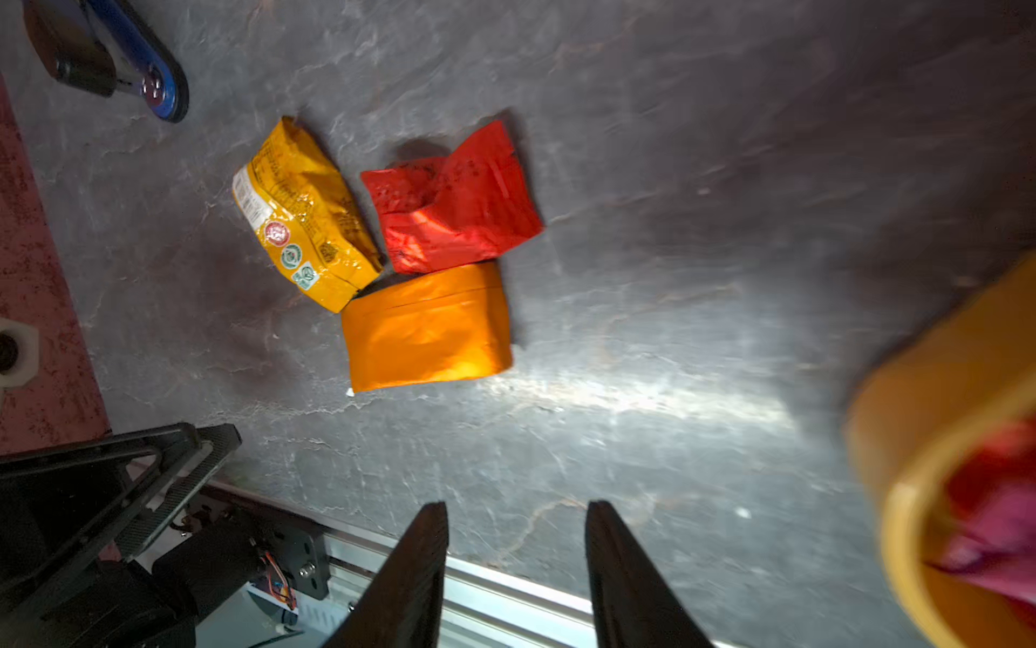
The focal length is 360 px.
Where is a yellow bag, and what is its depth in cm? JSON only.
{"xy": [293, 196], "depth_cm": 21.7}
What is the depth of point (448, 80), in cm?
19.1
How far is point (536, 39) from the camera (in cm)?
17.1
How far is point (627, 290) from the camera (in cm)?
18.0
